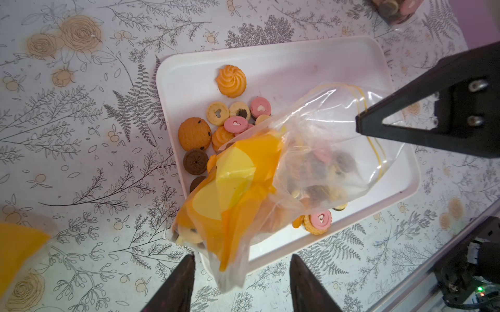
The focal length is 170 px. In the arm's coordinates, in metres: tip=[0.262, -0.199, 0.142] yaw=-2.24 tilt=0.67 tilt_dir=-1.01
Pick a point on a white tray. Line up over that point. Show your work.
White tray: at (283, 69)
Where the gripper would land: (218, 221)
Error right in the picture ≈ 0.095 m
Error up in the picture ≈ 0.205 m
Picture right, in the arm's axes = (cos(yaw), sin(yaw)) = (cos(-2.24), sin(-2.24)) = (-0.620, -0.784)
Picture up, in the arm's axes = (-sin(yaw), cos(yaw)) = (0.784, -0.620)
Move = error right × picture right + error up × picture up = 0.095 × (-0.620, -0.784) + 0.205 × (0.784, -0.620) = (0.102, -0.202) m
Target = tip + move = (0.262, -0.199) + (0.102, -0.202) = (0.364, -0.401) m
Length of the move = √(0.102² + (-0.202)²) = 0.226 m
Lined up already (within 0.02 m)? 0.226 ≥ 0.02, so no
